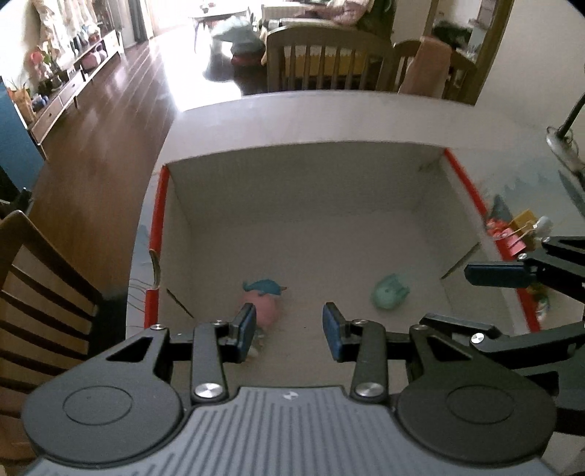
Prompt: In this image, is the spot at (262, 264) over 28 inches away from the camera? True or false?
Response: False

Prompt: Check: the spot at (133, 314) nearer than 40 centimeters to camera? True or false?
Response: True

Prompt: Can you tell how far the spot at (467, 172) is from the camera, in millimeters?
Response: 391 millimeters

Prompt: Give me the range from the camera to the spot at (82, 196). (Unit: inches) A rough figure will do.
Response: 53 inches

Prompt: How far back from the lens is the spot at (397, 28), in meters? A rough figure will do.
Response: 1.48 meters

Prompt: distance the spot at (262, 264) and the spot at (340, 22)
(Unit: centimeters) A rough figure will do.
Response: 187 centimeters

